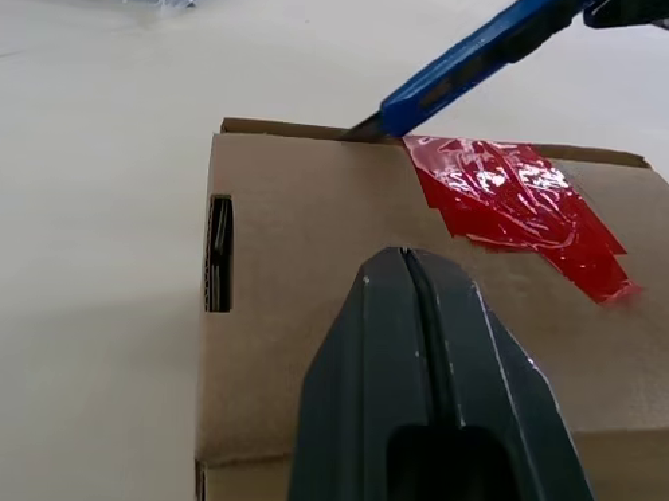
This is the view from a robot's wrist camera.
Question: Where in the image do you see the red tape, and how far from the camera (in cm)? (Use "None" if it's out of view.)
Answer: (516, 206), 13.2 centimeters

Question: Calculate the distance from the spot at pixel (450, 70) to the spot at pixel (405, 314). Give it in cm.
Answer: 10.0

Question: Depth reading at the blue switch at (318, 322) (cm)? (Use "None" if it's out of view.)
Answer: None

